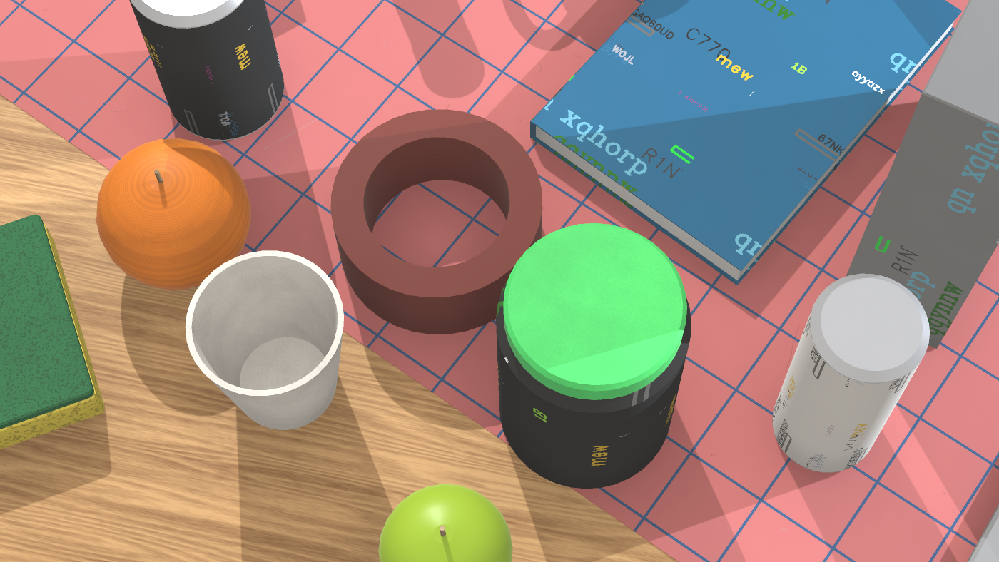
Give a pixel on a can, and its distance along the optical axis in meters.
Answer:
[849, 371], 0.739 meters

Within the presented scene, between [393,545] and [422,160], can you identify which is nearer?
[393,545]

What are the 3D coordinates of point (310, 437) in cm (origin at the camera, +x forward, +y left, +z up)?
(86.9, 9.8, -8.1)

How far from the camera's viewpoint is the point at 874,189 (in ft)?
3.033

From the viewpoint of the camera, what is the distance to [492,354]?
88.7 centimetres

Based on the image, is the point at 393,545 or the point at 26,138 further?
the point at 26,138

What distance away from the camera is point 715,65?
937 millimetres

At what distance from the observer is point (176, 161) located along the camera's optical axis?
0.856m

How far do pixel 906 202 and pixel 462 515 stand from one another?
0.253 m

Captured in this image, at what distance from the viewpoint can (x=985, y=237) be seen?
0.770m

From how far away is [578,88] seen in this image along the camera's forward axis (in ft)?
3.058

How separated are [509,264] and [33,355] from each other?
24.7 centimetres

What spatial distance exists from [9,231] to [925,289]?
0.474 m

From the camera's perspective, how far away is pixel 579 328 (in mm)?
744

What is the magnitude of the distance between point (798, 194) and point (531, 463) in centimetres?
20.8

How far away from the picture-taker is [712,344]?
34.94 inches

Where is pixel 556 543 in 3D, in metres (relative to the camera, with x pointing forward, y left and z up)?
(0.844, -0.028, -0.132)

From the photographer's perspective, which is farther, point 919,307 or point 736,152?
point 736,152
